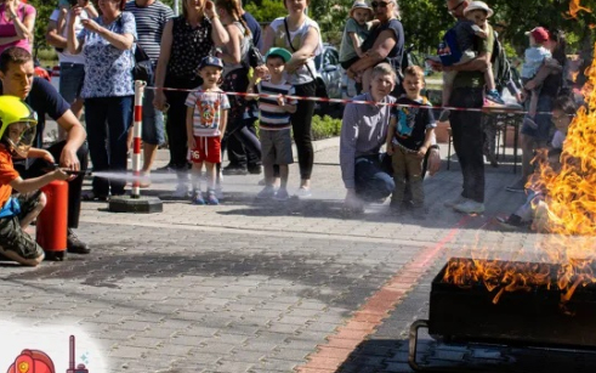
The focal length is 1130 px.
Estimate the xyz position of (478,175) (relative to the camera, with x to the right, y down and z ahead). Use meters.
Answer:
(2.07, -0.12, 12.84)

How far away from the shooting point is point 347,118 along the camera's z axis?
12.6m

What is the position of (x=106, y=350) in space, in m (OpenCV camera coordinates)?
(-1.08, 0.92, 6.36)

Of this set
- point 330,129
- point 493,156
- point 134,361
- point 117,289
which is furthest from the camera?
point 330,129

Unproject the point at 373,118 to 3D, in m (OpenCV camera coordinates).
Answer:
(0.84, -0.76, 12.56)

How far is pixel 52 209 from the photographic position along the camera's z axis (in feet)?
28.9

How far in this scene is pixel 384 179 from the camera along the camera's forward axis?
12.4 metres

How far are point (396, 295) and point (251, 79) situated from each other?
8.06m

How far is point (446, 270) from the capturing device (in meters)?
6.34

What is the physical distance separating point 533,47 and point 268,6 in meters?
28.8

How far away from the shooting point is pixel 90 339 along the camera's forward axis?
21.5 feet

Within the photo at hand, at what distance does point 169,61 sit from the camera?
12859 millimetres

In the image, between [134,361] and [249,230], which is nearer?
[134,361]

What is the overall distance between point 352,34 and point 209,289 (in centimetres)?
615

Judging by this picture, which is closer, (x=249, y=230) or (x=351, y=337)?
(x=351, y=337)

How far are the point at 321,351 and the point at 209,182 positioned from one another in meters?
6.32

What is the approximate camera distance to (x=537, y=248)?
9685 mm

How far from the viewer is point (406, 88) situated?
12426 millimetres

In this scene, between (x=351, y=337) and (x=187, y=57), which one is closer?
(x=351, y=337)

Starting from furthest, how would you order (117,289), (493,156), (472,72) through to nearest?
1. (493,156)
2. (472,72)
3. (117,289)

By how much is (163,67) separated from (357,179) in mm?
2545

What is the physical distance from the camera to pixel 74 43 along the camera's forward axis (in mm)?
12749

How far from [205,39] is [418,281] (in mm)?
5216
